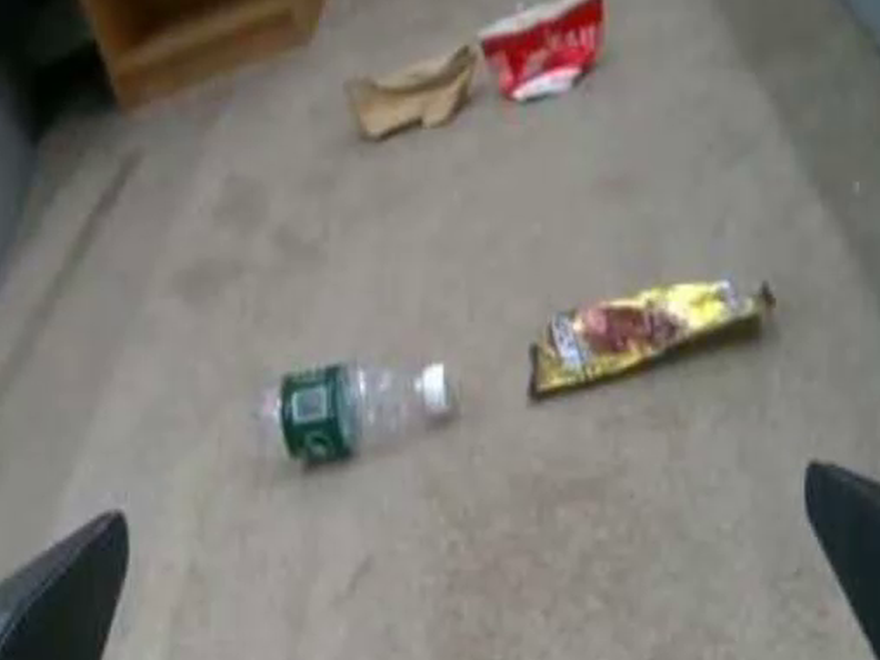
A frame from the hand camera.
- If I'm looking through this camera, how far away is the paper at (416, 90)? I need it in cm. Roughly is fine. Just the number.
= 120
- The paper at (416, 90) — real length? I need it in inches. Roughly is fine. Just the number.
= 7
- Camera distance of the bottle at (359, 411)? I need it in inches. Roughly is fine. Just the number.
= 30
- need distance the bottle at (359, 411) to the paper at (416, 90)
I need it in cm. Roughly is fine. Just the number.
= 55
